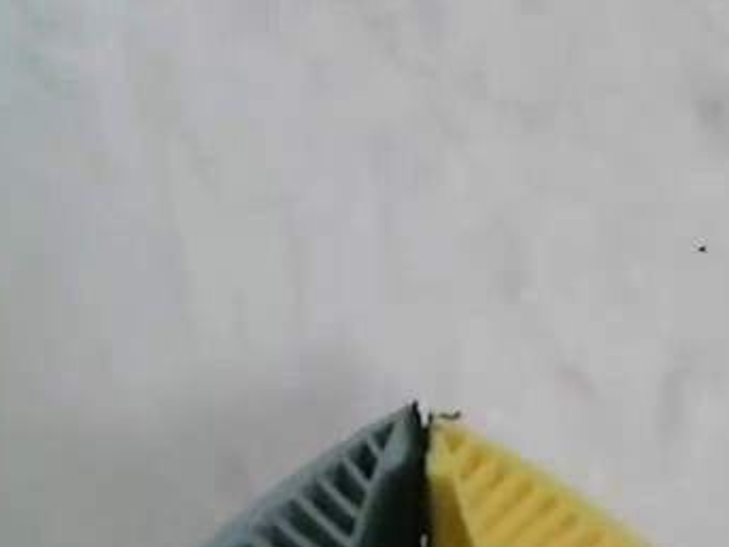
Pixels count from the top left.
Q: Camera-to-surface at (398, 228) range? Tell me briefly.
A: Somewhere near 15.2 cm.
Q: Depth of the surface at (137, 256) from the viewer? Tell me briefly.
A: Around 16.1 cm.
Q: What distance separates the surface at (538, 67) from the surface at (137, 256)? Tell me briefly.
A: That's roughly 7.2 cm.
